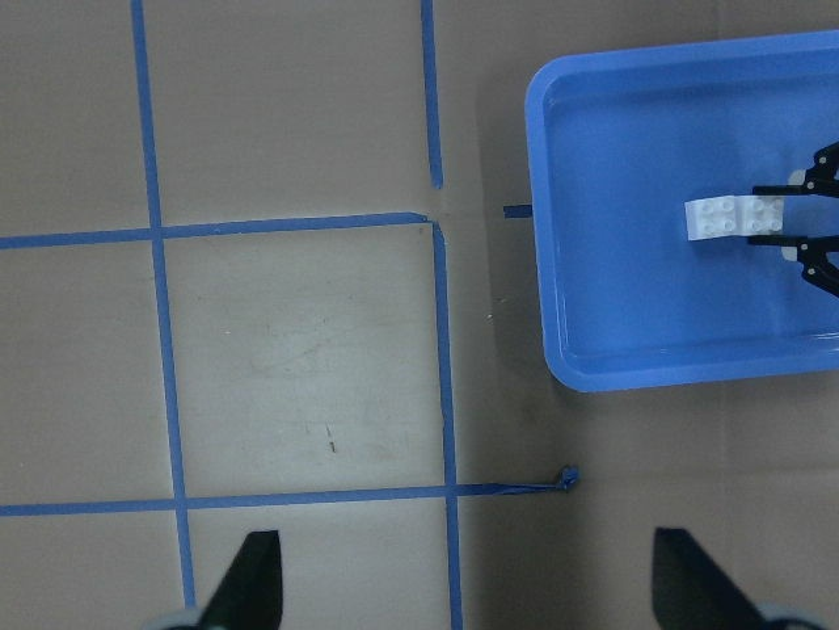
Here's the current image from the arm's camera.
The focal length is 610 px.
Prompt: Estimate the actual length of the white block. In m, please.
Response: approximately 0.075 meters

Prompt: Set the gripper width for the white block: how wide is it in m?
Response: approximately 0.032 meters

